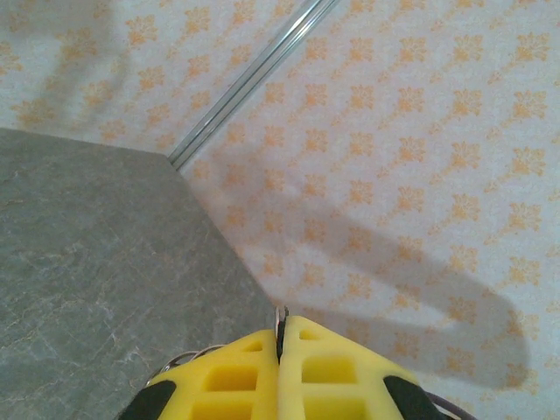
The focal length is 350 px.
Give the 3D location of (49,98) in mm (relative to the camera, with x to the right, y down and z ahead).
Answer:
(-331, -164, 498)

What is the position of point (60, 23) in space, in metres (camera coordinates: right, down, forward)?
(-0.269, -0.235, 0.427)

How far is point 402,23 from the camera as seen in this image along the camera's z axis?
0.646 meters

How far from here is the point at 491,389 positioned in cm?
61.0

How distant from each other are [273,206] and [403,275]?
0.301 meters

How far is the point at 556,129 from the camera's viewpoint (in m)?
0.562

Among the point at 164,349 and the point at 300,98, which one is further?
the point at 300,98

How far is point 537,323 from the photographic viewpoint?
1.907ft

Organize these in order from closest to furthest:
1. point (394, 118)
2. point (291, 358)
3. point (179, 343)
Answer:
point (291, 358) → point (179, 343) → point (394, 118)

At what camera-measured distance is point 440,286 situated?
2.089ft

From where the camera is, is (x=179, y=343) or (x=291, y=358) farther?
(x=179, y=343)

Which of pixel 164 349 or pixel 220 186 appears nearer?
pixel 164 349

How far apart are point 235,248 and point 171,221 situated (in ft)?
0.653

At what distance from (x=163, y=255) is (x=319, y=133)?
0.392m

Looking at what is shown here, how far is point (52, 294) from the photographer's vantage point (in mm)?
375

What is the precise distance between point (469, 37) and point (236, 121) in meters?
0.480

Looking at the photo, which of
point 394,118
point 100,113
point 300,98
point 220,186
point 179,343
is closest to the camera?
point 179,343

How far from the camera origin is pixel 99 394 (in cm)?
34.2

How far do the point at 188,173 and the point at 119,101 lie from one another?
0.275 metres

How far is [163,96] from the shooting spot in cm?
64.8

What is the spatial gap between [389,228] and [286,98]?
0.347 meters

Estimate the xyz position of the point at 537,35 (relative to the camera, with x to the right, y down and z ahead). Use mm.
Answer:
(434, -291, 567)

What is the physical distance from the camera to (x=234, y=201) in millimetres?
795
